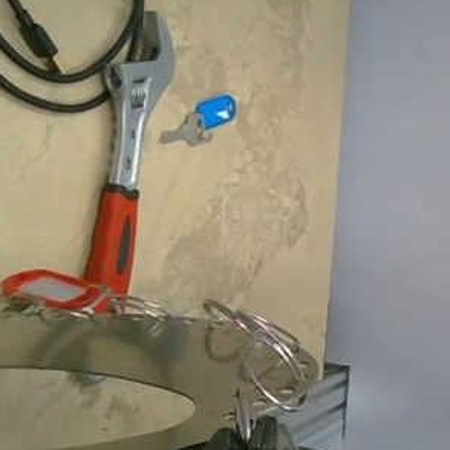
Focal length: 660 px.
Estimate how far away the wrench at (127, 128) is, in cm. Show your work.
Real size ≈ 19.1 cm
Opposite edges: (96, 282), (152, 11)
Size in pixels = sqrt((152 - 96)^2 + (282 - 11)^2) = 277 px
Distance = focal length * real size / size in pixels = 660 * 19.1 / 277 = 45.5 cm
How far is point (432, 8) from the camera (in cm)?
76.8
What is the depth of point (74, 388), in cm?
44.9
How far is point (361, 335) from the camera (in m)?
0.843
